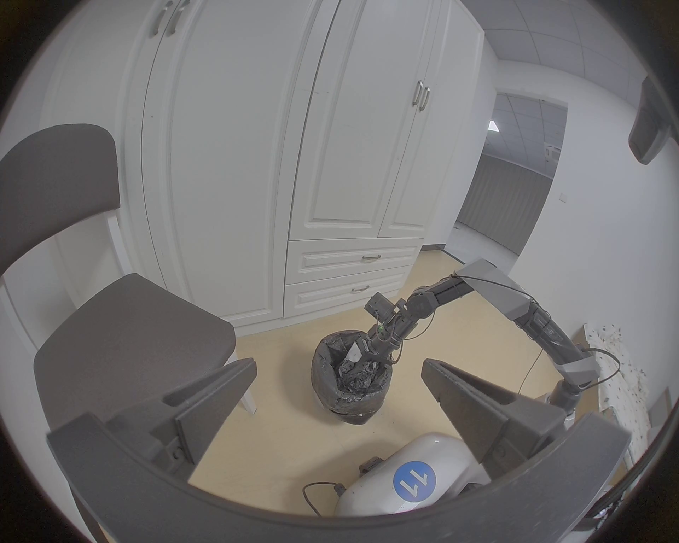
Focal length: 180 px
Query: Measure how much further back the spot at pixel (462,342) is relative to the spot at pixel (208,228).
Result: 53.4 centimetres behind.
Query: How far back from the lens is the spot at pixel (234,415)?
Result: It's 45.3 centimetres away.
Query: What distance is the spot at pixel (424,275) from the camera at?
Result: The spot at pixel (424,275) sits about 163.1 centimetres away.
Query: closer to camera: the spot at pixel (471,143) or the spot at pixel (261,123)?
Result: The spot at pixel (261,123), it seems.
